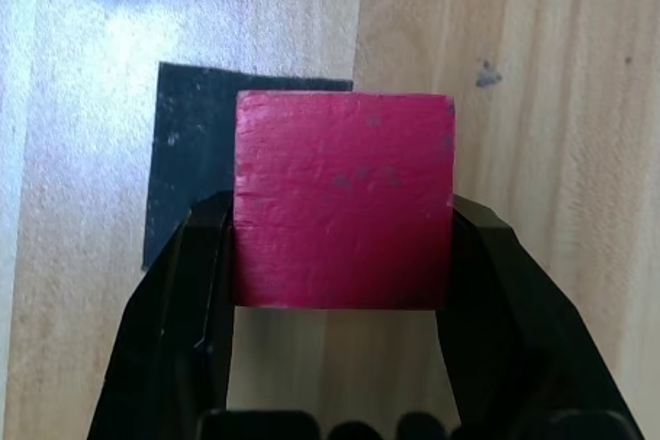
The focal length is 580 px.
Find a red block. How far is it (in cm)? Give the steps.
Pixel: (341, 198)
Edge pixels: (234, 197), (452, 204)
Span in the image = √((452 − 234)² + (204 − 197)²) = 218 px
Actual span ≈ 3.9 cm
Depth = focal length × actual span ÷ span in the image = 580 × 3.9 ÷ 218 = 10.4 cm
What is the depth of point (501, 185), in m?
0.15
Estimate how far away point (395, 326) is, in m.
0.15
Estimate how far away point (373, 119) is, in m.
0.10
